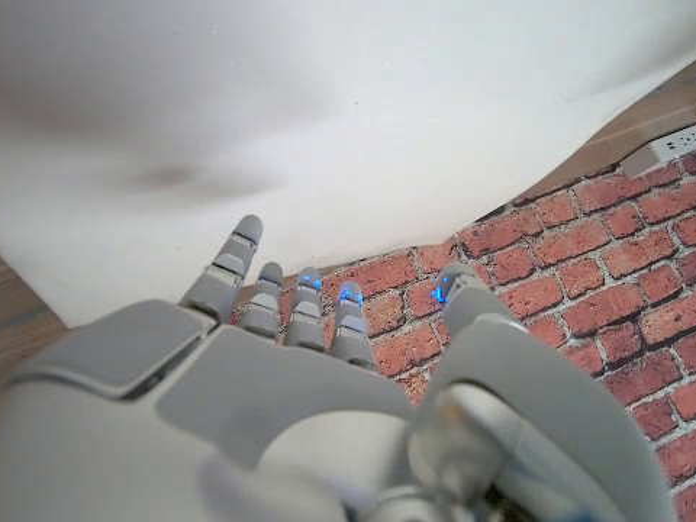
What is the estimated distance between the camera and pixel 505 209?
0.69 m

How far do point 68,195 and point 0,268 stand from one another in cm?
12.1

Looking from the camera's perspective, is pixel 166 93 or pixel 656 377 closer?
pixel 166 93

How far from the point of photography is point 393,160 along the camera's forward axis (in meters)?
0.30

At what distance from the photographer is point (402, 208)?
0.41 meters

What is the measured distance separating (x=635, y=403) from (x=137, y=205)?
0.84 meters

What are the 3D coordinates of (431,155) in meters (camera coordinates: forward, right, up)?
(0.320, 0.081, 0.094)

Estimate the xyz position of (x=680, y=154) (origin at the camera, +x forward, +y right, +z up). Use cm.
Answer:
(67.6, 67.1, 19.8)

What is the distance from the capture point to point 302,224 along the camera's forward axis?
33.9cm

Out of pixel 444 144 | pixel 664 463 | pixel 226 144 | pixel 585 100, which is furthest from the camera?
pixel 664 463

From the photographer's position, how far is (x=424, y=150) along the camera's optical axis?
304 millimetres

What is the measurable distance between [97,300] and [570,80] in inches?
18.92

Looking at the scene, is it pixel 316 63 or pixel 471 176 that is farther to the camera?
pixel 471 176

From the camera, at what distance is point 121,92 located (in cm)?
14.6

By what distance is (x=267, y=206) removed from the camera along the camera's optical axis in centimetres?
28.1

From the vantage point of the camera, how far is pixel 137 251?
0.26 m

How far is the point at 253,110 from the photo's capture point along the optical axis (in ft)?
0.61

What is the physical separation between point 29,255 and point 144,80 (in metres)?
0.16

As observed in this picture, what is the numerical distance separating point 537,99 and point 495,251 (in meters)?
0.40

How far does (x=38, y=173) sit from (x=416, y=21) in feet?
0.69

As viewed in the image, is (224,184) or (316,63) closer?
(316,63)

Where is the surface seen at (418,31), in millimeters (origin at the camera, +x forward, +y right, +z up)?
(184, 39, 117)

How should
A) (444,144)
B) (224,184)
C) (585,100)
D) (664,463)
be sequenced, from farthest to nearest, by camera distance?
(664,463) → (585,100) → (444,144) → (224,184)
